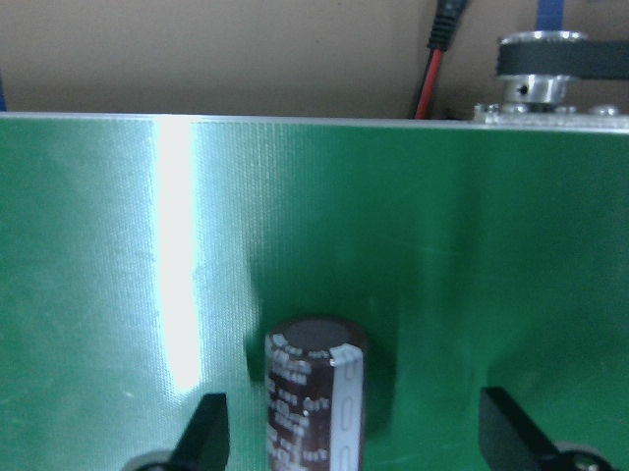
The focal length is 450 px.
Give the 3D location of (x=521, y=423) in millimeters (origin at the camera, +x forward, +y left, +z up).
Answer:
(119, -53, -50)

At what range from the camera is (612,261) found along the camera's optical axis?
13.6 cm

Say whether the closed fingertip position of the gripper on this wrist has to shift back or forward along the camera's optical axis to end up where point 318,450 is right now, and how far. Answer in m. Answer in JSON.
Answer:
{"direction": "back", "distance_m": 0.026}

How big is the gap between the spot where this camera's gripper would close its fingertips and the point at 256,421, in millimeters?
36

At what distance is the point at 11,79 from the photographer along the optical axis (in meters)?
0.208

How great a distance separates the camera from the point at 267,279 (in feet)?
0.496

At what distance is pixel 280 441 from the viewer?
0.452 ft

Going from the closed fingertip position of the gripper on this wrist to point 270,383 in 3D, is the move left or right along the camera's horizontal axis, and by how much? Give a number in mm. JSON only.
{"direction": "left", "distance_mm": 26}

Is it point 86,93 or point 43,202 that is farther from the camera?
point 86,93

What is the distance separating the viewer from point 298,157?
0.455ft

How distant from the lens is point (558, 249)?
0.451 ft

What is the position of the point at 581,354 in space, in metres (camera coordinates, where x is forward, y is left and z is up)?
(0.146, -0.084, -0.039)

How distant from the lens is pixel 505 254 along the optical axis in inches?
5.50

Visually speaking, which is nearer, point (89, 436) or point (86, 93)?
point (89, 436)

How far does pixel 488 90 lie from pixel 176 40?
0.440ft

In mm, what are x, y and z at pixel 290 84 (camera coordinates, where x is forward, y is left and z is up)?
(195, 13, 64)

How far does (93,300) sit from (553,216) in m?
0.155

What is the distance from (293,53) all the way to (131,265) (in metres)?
0.108

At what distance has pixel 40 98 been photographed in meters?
0.209

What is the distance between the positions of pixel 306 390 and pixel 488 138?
0.089m

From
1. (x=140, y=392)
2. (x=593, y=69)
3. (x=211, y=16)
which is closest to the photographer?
(x=593, y=69)

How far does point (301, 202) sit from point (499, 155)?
0.060 m

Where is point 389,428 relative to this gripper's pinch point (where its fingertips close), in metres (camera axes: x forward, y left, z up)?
(0.001, -0.014, -0.010)

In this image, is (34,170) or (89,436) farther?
(89,436)

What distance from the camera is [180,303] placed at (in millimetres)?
157

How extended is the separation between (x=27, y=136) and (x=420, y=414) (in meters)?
0.161

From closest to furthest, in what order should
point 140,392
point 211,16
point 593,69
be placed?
1. point 593,69
2. point 140,392
3. point 211,16
